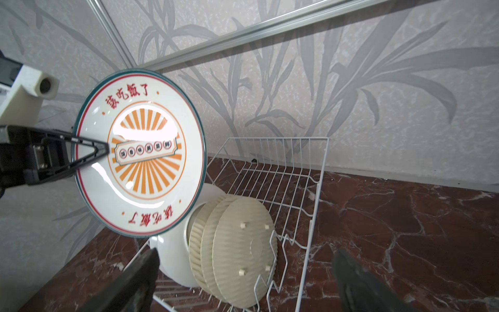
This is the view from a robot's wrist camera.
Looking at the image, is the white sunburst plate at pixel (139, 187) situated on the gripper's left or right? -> Left.
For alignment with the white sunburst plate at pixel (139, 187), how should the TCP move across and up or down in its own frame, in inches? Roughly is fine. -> 6 inches to the left; 2 inches down.
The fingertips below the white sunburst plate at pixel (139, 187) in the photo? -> Yes.
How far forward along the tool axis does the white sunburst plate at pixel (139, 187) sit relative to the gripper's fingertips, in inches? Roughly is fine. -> 5 inches.
